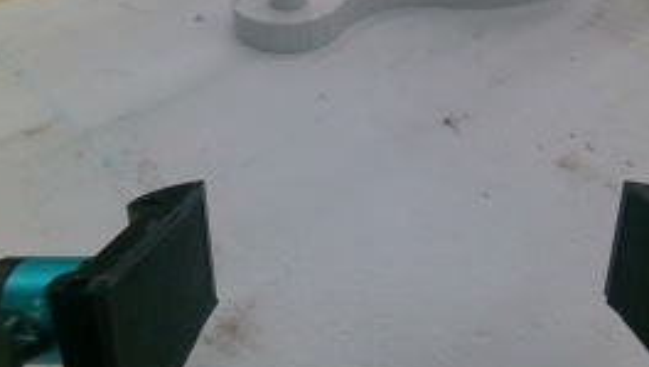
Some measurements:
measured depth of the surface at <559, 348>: 15.1 centimetres
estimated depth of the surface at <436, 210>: 19.3 centimetres
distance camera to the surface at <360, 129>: 22.8 centimetres
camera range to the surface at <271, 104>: 24.3 centimetres
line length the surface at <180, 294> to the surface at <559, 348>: 11.6 centimetres
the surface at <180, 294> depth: 9.1 centimetres
